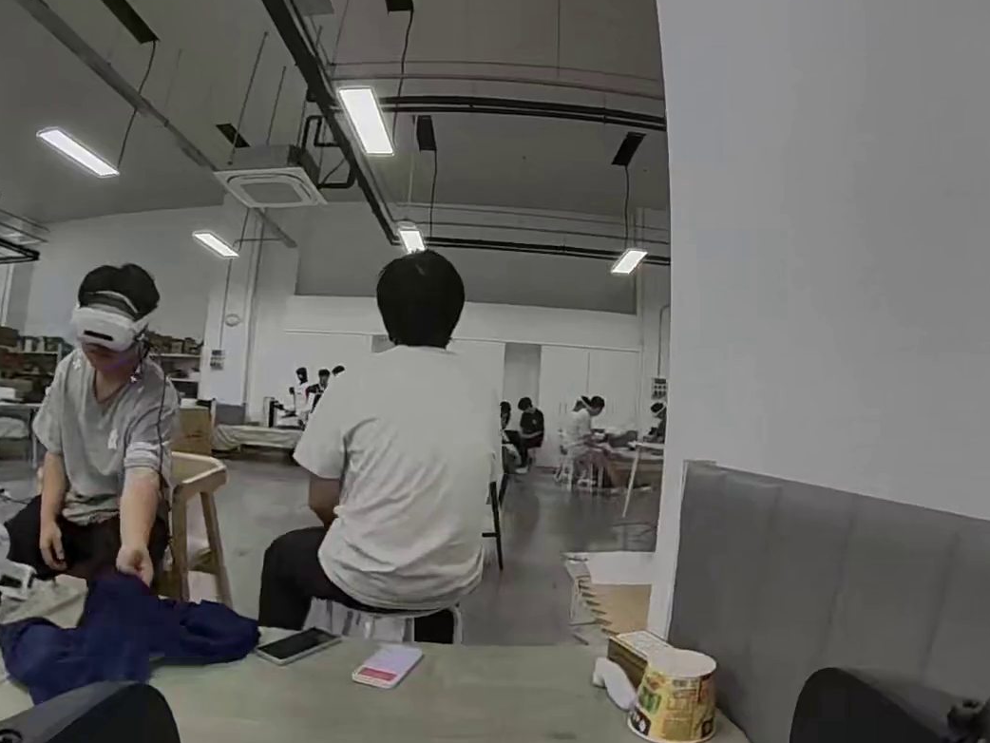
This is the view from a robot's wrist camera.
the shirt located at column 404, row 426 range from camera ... 1.15 meters
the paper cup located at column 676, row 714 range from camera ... 0.64 meters
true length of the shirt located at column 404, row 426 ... 0.59 meters
